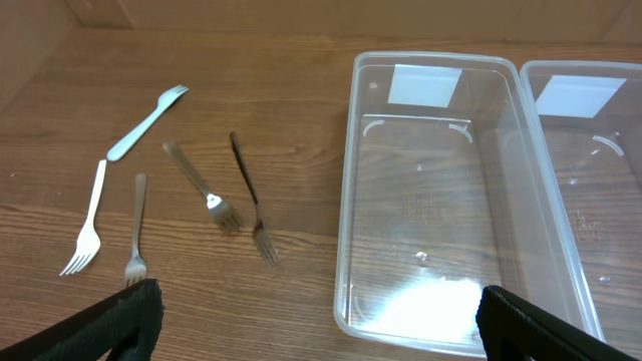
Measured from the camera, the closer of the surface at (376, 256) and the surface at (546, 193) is the surface at (546, 193).
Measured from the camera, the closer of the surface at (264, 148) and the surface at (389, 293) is the surface at (389, 293).
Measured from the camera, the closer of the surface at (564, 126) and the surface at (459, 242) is the surface at (459, 242).
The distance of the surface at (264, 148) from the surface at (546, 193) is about 32.4 centimetres.
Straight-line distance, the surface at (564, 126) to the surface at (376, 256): 32.2 centimetres.
